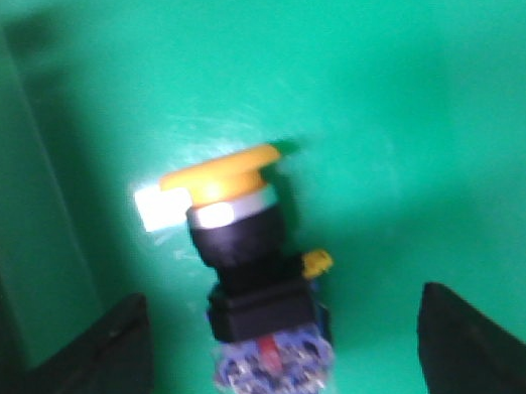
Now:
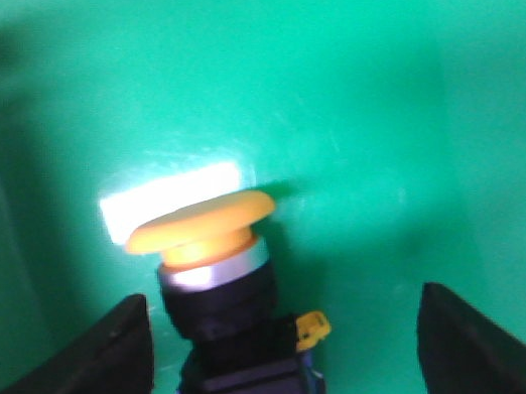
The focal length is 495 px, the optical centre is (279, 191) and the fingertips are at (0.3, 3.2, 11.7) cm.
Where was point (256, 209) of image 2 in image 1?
[264, 156]
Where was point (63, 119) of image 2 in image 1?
[98, 88]
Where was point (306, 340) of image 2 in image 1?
[311, 268]
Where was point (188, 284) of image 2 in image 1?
[211, 220]
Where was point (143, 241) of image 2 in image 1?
[172, 181]
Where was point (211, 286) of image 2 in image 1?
[229, 221]
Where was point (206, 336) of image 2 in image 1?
[227, 261]
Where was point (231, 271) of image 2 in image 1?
[245, 208]
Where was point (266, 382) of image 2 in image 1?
[278, 299]
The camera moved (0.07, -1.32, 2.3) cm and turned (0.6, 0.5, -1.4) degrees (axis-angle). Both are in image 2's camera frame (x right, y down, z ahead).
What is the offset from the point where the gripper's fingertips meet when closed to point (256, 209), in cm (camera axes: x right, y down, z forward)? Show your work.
Match in image 1: (264, 156)
Lens distortion: small
Without the rotation = (264, 156) rotated by (-0.6, -0.5, 1.4) degrees = (260, 161)
Shift in y = 161 - 209 = -48 px
Pixels from centre = 161 - 191 = -30 px
Depth = (focal length * move down - pixels from centre * move ahead) / shift = (495 * (-1.32) - (-30) * 2.3) / (-48) = (-653.4 - (-69)) / (-48) = -584.4 / (-48) = 12.2 cm
Right of the camera = (x - centre x) * depth / focal length = (256 - 279) * 12.2 / 495 = -0.6 cm
Down from the camera = (y - centre y) * depth / focal length = (209 - 191) * 12.2 / 495 = 0.4 cm
Offset = (right, down, depth) - fingertips = (-0.6, 0.4, 12.2) - (0.3, 3.2, 11.7) = (-0.9, -2.8, 0.5) cm
If I closed now, would that point be between the fingertips? no
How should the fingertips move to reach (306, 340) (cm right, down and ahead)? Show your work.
Match in image 1: (311, 268)
Lens distortion: small
Without the rotation = (311, 268) rotated by (-0.6, -0.5, 1.4) degrees = (305, 274)
Shift in y = 274 - 340 = -66 px
Pixels from centre = 274 - 191 = 83 px
Depth = (focal length * move down - pixels from centre * move ahead) / shift = (495 * (-1.32) - 83 * 2.3) / (-66) = (-653.4 - 190.9) / (-66) = -844.3 / (-66) = 12.8 cm
Right of the camera = (x - centre x) * depth / focal length = (306 - 279) * 12.8 / 495 = 0.7 cm
Down from the camera = (y - centre y) * depth / focal length = (340 - 191) * 12.8 / 495 = 3.9 cm
Offset = (right, down, depth) - fingertips = (0.7, 3.9, 12.8) - (0.3, 3.2, 11.7) = (0.4, 0.7, 1.1) cm
If I closed now, would that point be between the fingertips? maybe
